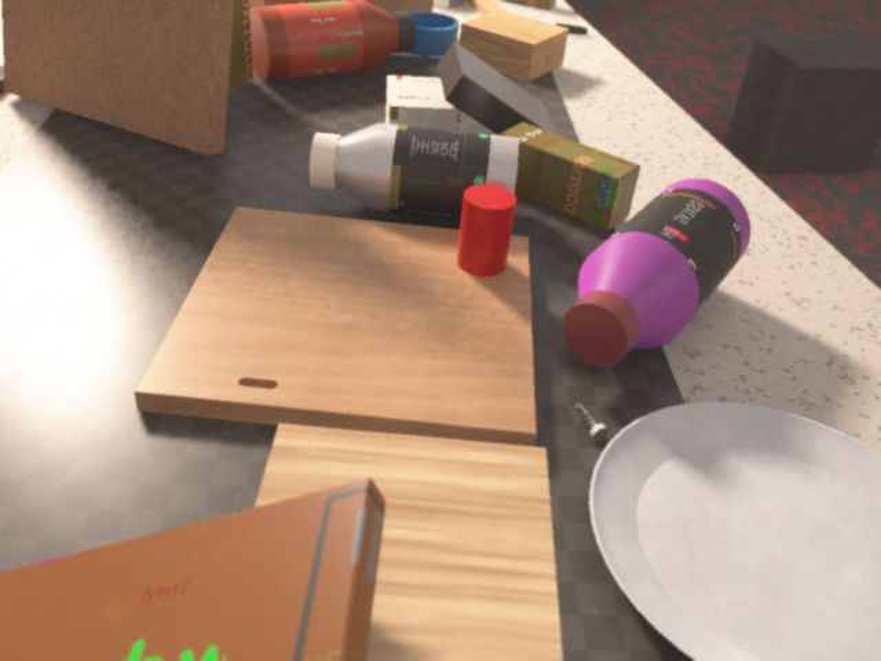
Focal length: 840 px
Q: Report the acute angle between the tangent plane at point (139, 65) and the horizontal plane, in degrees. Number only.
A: 77
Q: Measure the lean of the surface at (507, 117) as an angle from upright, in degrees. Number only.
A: 0
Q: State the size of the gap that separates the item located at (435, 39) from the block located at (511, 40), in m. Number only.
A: 0.011
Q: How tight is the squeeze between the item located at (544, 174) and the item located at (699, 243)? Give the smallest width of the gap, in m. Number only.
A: 0.025
